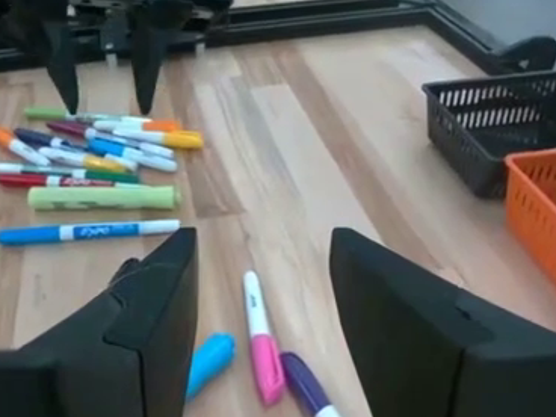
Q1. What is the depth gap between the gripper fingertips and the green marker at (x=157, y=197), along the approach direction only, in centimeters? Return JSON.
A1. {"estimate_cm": 26}

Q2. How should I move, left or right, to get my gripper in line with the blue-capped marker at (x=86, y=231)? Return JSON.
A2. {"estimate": "left"}

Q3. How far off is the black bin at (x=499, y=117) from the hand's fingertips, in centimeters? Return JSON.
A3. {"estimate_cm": 44}

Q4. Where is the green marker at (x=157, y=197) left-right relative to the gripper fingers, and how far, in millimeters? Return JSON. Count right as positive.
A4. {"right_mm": -59}

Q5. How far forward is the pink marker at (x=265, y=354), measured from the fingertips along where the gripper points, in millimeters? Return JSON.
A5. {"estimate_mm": 132}

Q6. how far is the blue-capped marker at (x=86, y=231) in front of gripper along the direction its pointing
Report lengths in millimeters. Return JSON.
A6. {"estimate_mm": 230}

